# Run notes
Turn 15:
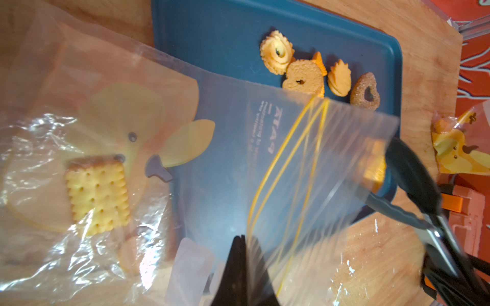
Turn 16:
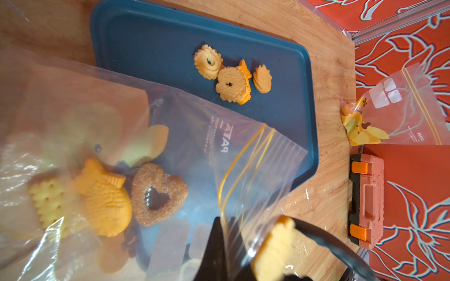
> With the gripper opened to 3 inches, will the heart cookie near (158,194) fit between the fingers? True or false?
True
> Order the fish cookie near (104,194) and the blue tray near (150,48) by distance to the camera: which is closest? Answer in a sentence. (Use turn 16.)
Depth-wise, of the fish cookie near (104,194) and the blue tray near (150,48), the nearer is the fish cookie.
